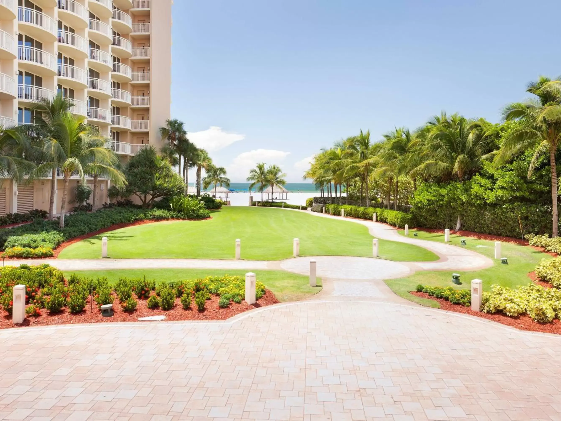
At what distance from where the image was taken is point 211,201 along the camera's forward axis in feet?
150

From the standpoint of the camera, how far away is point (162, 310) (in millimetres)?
9540

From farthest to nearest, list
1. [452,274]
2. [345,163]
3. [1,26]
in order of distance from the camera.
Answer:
[345,163]
[1,26]
[452,274]

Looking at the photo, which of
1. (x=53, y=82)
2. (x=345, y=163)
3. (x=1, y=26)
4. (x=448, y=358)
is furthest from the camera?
(x=345, y=163)

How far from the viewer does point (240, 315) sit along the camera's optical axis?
921cm

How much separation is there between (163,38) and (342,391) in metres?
47.9

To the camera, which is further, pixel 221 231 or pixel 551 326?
pixel 221 231

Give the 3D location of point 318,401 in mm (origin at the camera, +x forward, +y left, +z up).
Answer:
(5381, -580, -2870)

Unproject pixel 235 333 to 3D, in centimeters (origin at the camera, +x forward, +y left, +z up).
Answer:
(803, 100, -273)

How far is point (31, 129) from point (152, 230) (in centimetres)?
989

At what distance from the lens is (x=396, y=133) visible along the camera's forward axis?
114ft

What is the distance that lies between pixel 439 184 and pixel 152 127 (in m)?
32.2

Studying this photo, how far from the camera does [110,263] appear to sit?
52.5 ft

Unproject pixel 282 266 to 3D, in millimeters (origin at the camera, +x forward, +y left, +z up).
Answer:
(15743, -90, -2458)

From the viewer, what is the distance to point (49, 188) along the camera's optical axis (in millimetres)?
31215

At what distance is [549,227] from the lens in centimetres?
2018

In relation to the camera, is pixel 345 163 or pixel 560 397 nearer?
pixel 560 397

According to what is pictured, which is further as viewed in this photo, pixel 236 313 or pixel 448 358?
pixel 236 313

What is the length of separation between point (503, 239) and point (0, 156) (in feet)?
97.3

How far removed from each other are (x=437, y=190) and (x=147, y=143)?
109 feet

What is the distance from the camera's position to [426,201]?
28.0m

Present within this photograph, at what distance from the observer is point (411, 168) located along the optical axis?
1149 inches

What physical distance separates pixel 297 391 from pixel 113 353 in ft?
12.2
